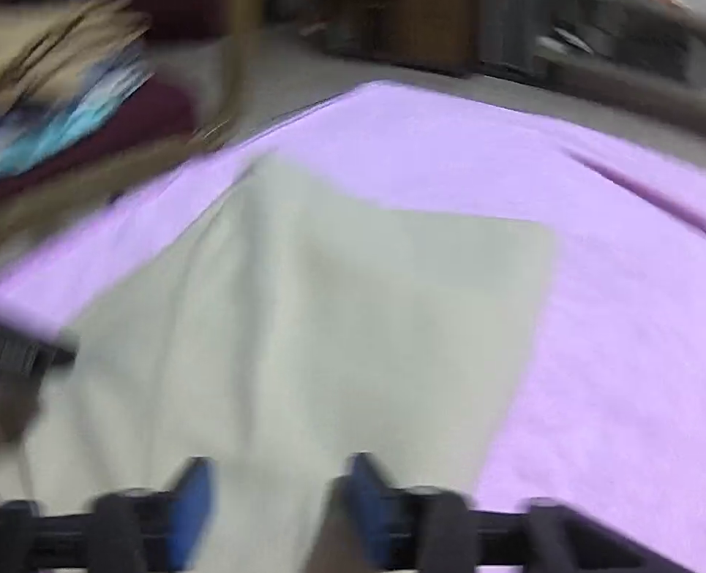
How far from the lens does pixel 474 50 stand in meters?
2.28

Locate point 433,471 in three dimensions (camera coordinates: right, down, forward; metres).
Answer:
(0.029, 0.063, 0.181)

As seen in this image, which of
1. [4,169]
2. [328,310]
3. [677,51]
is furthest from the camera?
[677,51]

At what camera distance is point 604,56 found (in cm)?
202.3

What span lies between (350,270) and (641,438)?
0.16 meters

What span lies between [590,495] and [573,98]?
227.0 centimetres

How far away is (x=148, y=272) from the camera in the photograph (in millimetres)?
268

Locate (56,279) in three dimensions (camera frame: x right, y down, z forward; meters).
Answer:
(-0.190, -0.008, 0.318)

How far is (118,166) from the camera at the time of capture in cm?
43.8

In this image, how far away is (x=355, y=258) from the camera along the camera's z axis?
0.27 meters

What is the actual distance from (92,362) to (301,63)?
254.2 centimetres

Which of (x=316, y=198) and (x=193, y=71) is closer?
(x=316, y=198)

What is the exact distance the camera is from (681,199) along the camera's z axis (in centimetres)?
41.6

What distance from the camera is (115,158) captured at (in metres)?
0.45

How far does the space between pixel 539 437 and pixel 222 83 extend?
0.49 meters

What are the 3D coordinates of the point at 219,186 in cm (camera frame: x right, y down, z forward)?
(-10.4, -8.0, 42.1)

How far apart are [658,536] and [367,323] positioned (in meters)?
0.15

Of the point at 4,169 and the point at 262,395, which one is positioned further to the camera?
the point at 4,169

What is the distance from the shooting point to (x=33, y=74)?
36.9 centimetres

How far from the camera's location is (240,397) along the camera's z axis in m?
0.21

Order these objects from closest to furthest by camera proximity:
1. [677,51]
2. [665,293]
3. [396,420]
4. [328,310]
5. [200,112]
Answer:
[396,420] < [328,310] < [665,293] < [200,112] < [677,51]

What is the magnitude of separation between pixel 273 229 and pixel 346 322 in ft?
0.27

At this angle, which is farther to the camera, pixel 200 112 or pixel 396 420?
pixel 200 112
